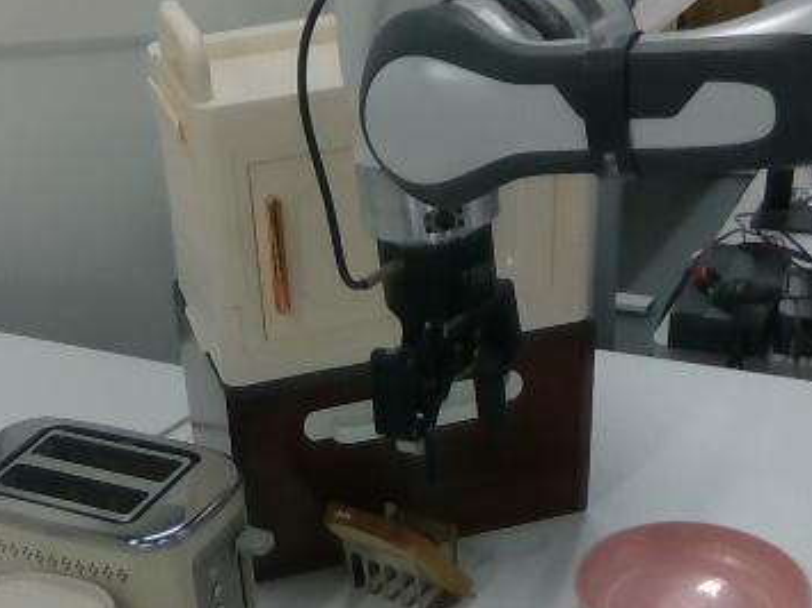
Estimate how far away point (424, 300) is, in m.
0.893
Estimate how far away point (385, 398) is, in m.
0.905
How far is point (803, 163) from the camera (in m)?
0.649
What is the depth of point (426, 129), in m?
0.715
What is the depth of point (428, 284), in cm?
88.7
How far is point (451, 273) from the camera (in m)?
0.883
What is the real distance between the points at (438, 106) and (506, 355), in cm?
31.6
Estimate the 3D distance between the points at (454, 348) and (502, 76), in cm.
25.3
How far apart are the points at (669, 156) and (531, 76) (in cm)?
7.7
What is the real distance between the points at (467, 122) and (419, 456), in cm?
27.9
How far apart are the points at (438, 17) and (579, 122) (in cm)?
9.7
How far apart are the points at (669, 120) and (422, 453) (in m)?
0.326
